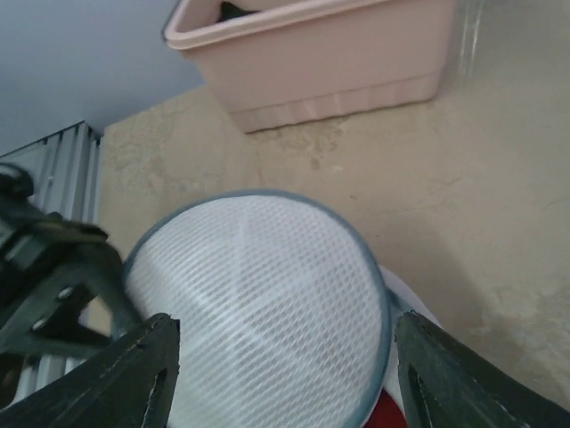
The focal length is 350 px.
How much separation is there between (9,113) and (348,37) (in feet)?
1.80

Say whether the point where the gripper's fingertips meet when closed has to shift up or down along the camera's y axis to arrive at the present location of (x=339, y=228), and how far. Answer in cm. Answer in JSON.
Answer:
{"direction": "up", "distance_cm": 2.4}

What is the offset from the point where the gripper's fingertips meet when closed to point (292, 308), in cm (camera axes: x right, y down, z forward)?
(0.3, 1.5, 8.0)

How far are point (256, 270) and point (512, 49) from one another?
43.5 cm

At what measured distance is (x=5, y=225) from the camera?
172 mm

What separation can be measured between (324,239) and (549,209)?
222 mm

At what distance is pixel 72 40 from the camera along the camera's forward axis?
0.50 meters

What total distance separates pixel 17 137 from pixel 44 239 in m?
0.54

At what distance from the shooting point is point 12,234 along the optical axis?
17.2 cm

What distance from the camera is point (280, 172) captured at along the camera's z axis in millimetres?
395

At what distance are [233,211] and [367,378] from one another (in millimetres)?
115

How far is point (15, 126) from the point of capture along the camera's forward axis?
567 millimetres

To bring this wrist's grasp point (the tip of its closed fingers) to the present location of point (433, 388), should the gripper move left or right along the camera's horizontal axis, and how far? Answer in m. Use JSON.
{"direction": "right", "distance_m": 0.030}

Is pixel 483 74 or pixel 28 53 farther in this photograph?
pixel 28 53

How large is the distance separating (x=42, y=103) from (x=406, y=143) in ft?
1.84

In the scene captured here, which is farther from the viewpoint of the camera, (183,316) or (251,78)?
(251,78)

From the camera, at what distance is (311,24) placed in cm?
31.3

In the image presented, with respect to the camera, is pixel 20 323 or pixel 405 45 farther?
pixel 405 45

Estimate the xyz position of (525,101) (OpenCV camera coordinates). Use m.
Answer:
(0.253, -0.116, 0.362)

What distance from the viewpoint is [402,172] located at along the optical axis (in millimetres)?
349

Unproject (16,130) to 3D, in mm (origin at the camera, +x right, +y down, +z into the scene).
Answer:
(-446, -135, 572)

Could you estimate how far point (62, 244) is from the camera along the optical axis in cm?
18.8

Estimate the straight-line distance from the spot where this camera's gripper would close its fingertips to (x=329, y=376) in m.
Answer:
0.09

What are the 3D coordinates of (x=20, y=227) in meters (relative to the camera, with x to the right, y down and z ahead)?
(-0.134, 0.008, 0.175)

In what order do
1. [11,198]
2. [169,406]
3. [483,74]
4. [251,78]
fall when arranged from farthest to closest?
[483,74], [251,78], [11,198], [169,406]

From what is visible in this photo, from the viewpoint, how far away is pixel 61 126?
1.934 ft

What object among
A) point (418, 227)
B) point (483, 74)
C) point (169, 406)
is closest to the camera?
point (169, 406)
